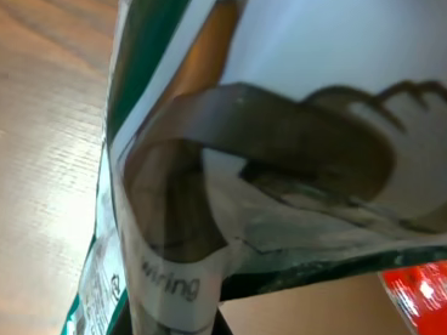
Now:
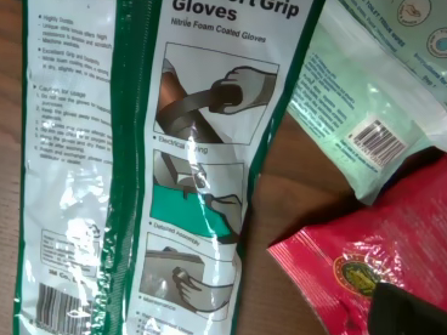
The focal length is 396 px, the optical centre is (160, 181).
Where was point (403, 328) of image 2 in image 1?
on the gripper
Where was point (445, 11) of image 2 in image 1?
out of view
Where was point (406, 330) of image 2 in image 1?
on the gripper
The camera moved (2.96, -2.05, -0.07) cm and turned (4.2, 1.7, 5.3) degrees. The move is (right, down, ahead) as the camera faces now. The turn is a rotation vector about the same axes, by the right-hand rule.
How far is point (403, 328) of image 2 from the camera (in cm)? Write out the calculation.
Match in image 1: it moves with the camera, so can't triangulate
Depth ≈ 8.2 cm
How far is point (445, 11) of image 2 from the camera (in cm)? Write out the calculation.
Match in image 1: out of view, so can't triangulate
Depth ≈ 16.5 cm
